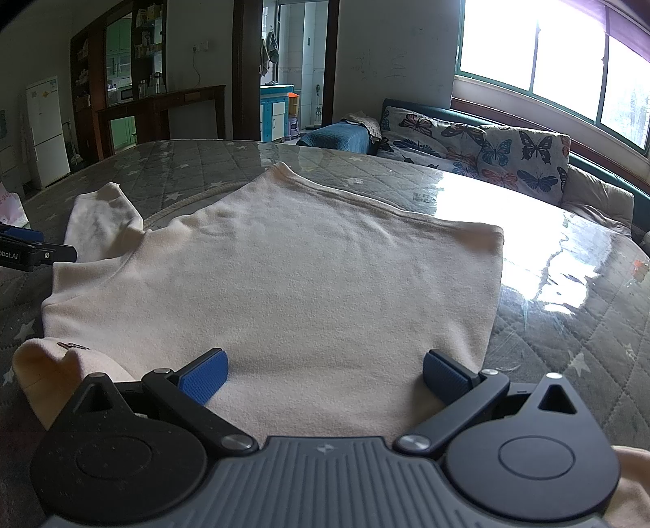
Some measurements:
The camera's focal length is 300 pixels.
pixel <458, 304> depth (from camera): 0.201 meters.
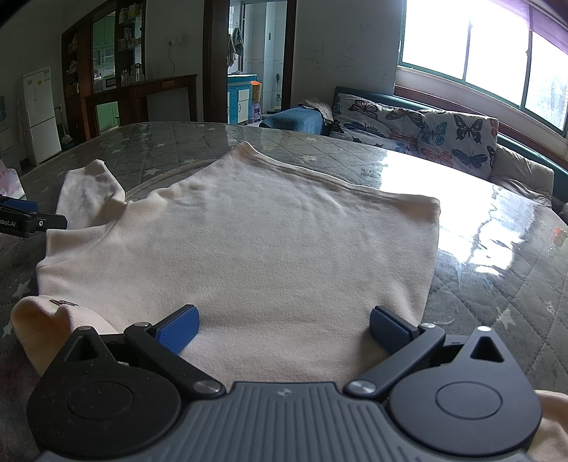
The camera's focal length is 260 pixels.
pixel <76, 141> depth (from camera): 3.046 meters.
